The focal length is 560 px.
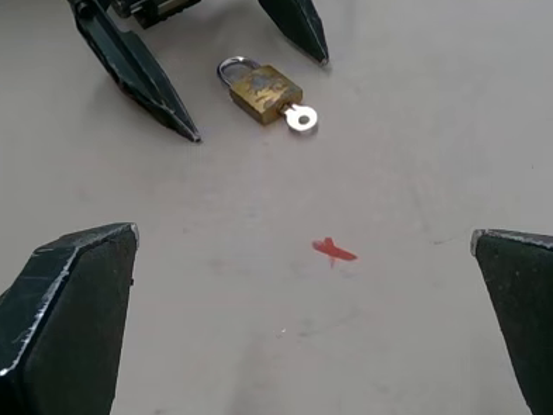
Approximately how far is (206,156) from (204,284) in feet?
0.198

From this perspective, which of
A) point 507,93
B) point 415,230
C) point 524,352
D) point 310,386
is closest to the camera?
point 524,352

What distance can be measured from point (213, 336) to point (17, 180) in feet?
0.354

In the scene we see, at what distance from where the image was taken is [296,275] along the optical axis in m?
0.193

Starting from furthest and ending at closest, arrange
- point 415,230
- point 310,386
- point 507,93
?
point 507,93 > point 415,230 > point 310,386

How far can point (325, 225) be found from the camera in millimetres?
206

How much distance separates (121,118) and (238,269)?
0.308ft

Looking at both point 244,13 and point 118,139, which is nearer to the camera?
point 118,139

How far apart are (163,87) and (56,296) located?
0.585ft

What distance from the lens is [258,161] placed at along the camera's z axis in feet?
0.744

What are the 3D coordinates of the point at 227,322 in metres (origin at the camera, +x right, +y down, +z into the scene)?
(-0.016, 0.038, 0.182)

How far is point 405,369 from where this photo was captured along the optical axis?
0.171 metres

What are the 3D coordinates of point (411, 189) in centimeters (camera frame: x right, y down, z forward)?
(5.2, -0.7, 21.5)

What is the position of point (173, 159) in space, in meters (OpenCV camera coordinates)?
(-0.042, -0.020, 0.228)

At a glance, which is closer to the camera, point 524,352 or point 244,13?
point 524,352

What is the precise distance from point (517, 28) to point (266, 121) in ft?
0.457

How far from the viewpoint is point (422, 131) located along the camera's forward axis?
0.234 meters

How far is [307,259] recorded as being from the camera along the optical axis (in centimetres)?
19.7

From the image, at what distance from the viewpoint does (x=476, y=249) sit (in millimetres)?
102

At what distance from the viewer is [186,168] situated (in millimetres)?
225

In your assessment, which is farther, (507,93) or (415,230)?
(507,93)

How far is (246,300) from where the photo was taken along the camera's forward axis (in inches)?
7.38

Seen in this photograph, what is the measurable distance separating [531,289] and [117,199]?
16.6 cm
